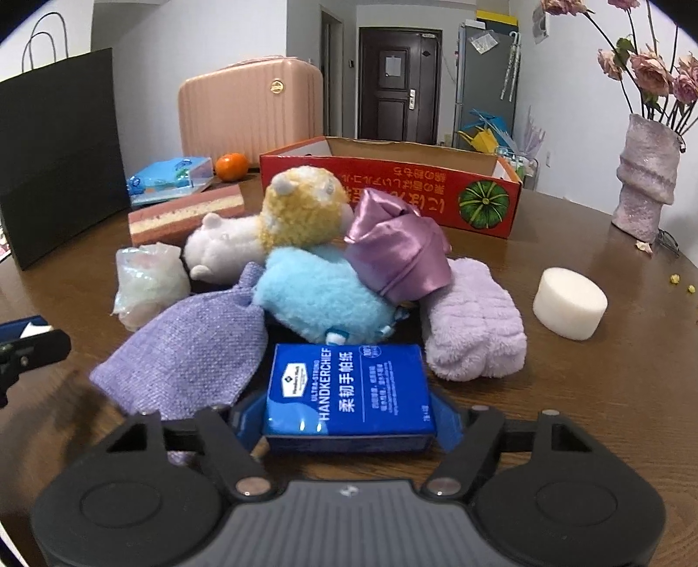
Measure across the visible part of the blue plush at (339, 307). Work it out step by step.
True size ≈ 8.7 cm
Endpoints: (269, 255), (382, 340)
Apparent size = √((382 − 269)² + (340 − 255)²) = 141 px
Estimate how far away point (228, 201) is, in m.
0.243
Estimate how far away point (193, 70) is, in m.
2.234
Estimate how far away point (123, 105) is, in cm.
255.4
